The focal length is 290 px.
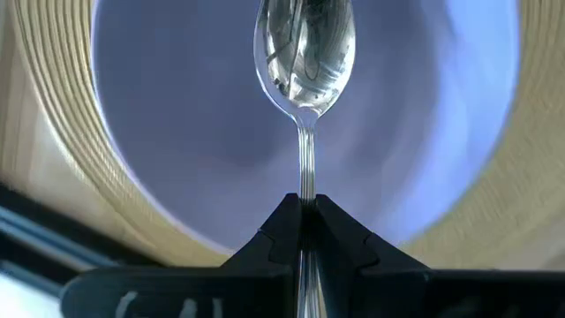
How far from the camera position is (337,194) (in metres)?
0.167

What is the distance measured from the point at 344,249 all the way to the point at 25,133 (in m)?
0.252

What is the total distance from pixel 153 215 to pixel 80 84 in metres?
0.104

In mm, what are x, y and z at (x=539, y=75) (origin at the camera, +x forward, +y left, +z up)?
(158, -142, 48)

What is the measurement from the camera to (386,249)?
6.6 centimetres

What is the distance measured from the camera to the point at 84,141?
205 mm

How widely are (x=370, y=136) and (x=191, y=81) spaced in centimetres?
10.4

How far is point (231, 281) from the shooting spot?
0.034 meters

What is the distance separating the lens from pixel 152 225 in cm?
22.6

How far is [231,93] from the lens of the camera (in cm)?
15.1

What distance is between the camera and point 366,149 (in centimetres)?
17.2

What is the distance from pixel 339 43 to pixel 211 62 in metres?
0.070

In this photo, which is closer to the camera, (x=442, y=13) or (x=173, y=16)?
(x=173, y=16)

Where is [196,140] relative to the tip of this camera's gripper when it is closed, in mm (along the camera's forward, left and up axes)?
(32, 54, 30)

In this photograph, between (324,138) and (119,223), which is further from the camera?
(119,223)

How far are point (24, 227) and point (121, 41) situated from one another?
20.7cm

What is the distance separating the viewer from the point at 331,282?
0.078m

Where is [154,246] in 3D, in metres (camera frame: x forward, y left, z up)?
(0.234, 0.107, -0.069)

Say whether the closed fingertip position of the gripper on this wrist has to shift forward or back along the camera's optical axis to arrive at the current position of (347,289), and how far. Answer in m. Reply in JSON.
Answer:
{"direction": "back", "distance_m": 0.044}

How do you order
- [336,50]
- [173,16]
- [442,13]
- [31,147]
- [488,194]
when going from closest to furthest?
[336,50]
[173,16]
[442,13]
[488,194]
[31,147]

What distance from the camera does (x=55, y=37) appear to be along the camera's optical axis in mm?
180

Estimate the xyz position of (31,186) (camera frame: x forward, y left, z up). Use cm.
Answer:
(22.6, 20.2, -2.0)

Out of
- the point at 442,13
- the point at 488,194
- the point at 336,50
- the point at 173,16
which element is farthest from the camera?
the point at 488,194

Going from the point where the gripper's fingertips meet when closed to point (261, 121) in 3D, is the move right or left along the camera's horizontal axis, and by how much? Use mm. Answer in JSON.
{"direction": "left", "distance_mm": 23}

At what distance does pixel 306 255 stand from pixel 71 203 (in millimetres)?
223

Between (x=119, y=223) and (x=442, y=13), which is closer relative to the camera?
(x=442, y=13)

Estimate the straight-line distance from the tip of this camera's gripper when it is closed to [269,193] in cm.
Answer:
4.5
